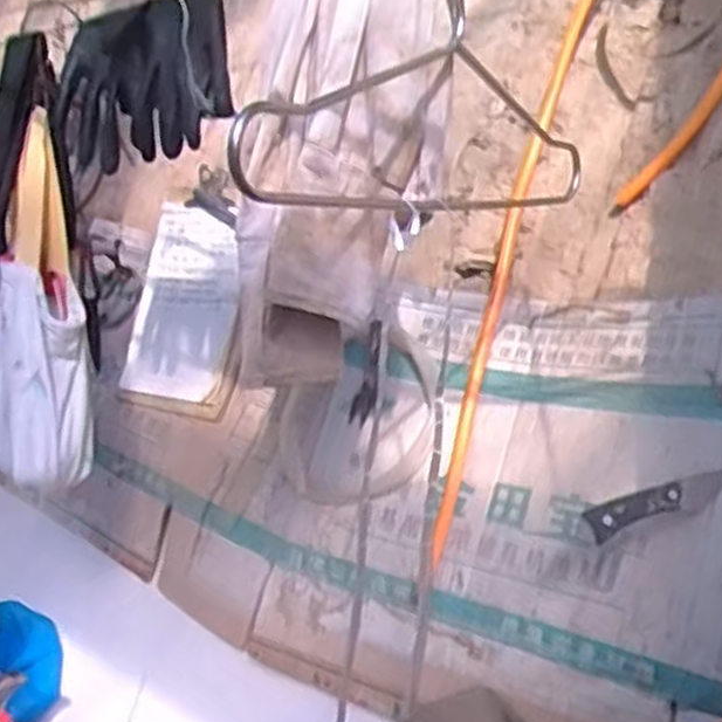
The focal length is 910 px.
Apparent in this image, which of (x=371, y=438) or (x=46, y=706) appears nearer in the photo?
(x=371, y=438)

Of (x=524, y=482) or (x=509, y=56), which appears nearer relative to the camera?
(x=524, y=482)

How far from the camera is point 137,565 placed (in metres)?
1.162

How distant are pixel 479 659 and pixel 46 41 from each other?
0.723 m

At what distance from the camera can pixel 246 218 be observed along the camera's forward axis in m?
0.677

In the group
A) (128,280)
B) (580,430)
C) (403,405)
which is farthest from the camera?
(128,280)

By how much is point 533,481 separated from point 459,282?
0.259m

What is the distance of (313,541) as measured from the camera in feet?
3.248

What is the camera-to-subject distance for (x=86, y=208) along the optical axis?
1.481m

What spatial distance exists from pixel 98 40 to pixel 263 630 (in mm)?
619

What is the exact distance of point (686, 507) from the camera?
76.0cm

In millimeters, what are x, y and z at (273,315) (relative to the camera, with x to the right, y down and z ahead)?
(-66, -35, 688)

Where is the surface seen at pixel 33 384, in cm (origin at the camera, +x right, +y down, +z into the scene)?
(-31.8, 2.3, 88.2)

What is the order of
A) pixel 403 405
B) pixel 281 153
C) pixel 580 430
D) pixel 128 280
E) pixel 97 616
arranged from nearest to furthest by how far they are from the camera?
pixel 281 153 < pixel 580 430 < pixel 403 405 < pixel 97 616 < pixel 128 280

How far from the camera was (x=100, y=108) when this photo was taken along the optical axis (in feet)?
2.819

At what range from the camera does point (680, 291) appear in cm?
86.7

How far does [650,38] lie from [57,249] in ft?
2.247

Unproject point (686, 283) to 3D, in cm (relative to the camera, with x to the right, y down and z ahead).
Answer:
(30.8, -7.3, 86.7)

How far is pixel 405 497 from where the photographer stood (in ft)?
3.149

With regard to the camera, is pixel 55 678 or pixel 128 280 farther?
pixel 128 280

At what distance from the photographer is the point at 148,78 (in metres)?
0.794

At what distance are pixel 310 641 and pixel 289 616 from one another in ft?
0.120

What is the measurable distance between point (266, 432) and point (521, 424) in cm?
31.5
